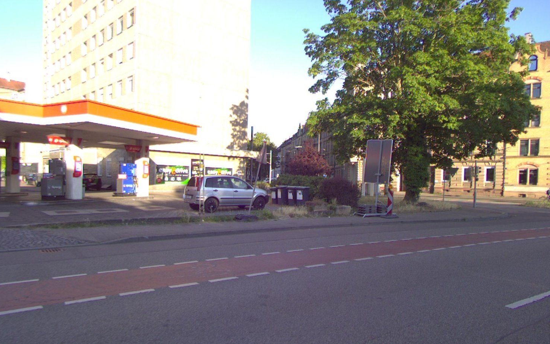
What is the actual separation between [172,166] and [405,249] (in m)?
27.1

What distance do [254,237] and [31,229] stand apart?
20.5 feet

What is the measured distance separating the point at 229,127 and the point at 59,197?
70.6ft

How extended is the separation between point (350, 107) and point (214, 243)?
1702 centimetres

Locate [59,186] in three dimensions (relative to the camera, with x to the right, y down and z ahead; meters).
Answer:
(-10.67, 0.71, 17.79)

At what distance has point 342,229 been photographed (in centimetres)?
1292

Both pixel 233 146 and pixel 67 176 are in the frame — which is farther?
pixel 233 146

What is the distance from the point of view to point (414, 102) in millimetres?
19966

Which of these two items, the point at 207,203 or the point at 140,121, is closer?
the point at 207,203

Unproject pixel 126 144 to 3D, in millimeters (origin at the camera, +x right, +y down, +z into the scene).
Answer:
(-8979, -1584, 22085)

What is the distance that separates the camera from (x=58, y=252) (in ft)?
26.2

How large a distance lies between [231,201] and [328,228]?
4699 millimetres

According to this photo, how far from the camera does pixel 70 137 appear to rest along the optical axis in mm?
18458

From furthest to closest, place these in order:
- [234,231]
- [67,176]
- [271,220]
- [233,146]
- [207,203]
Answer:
[233,146]
[67,176]
[207,203]
[271,220]
[234,231]

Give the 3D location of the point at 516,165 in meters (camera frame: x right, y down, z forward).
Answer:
(30.37, -0.70, 49.18)

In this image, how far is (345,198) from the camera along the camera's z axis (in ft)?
60.8

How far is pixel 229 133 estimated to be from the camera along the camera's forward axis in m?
37.7

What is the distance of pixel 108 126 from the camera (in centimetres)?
1740

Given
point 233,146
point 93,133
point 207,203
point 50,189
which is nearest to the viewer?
point 207,203

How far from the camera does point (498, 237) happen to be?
459 inches

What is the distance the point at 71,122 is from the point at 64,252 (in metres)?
10.0

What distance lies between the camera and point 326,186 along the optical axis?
63.5 ft
